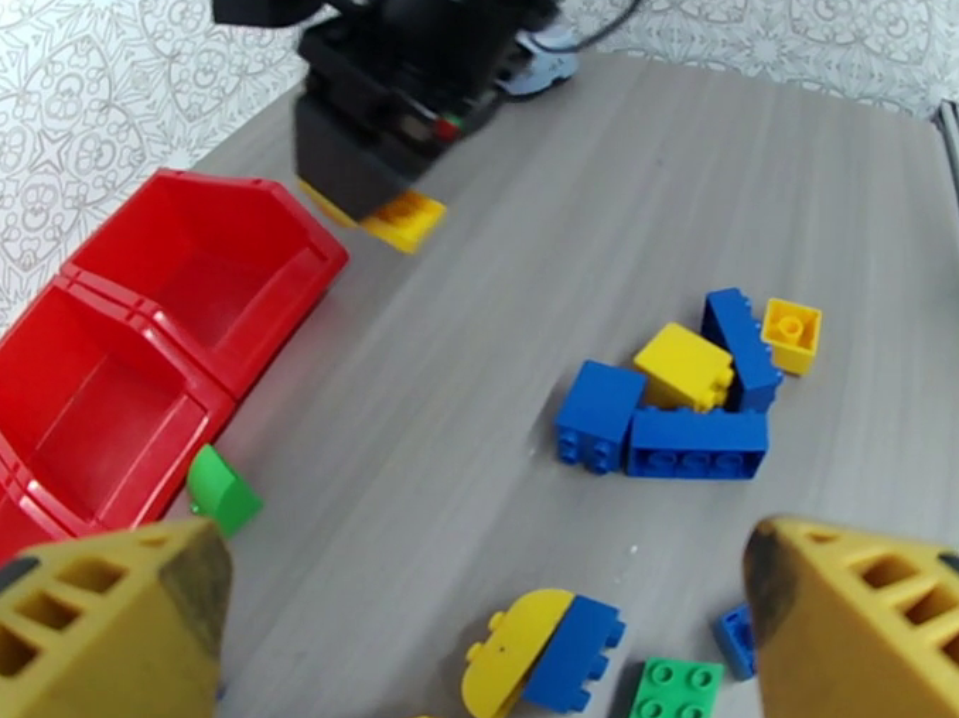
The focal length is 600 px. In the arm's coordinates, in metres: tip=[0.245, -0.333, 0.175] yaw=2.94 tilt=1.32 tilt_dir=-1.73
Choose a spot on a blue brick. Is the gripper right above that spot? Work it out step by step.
Blue brick: pixel (590, 628)
Where the gripper would land: (540, 675)
Offset right in the picture ≈ 0.020 m
Offset up in the picture ≈ 0.018 m
Picture right, in the arm's axes = (cos(yaw), sin(yaw)) = (cos(2.94), sin(2.94)) = (-0.980, 0.200)
Picture up, in the arm's axes = (-sin(yaw), cos(yaw)) = (-0.200, -0.980)
Move = offset right * picture right + offset up * picture up = 0.020 * (-0.980, 0.200) + 0.018 * (-0.200, -0.980) = (-0.023, -0.014) m
Goal = tip + move = (0.245, -0.333) + (-0.023, -0.014) = (0.222, -0.347) m
Length of the move = sqrt((-0.023)^2 + (-0.014)^2) = 0.027 m
Lined up (within 0.02 m)? 0.027 >= 0.02, so no
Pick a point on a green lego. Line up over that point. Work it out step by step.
Green lego: pixel (676, 690)
Where the gripper would land: (540, 675)
Offset right in the picture ≈ 0.051 m
Offset up in the picture ≈ -0.012 m
Picture right, in the arm's axes = (cos(yaw), sin(yaw)) = (cos(2.94), sin(2.94)) = (-0.980, 0.200)
Picture up, in the arm's axes = (-sin(yaw), cos(yaw)) = (-0.200, -0.980)
Move = offset right * picture right + offset up * picture up = 0.051 * (-0.980, 0.200) + (-0.012) * (-0.200, -0.980) = (-0.048, 0.022) m
Goal = tip + move = (0.245, -0.333) + (-0.048, 0.022) = (0.197, -0.311) m
Length of the move = sqrt((-0.048)^2 + 0.022^2) = 0.053 m
Lined up before the move (within 0.02 m)? 0.053 >= 0.02, so no
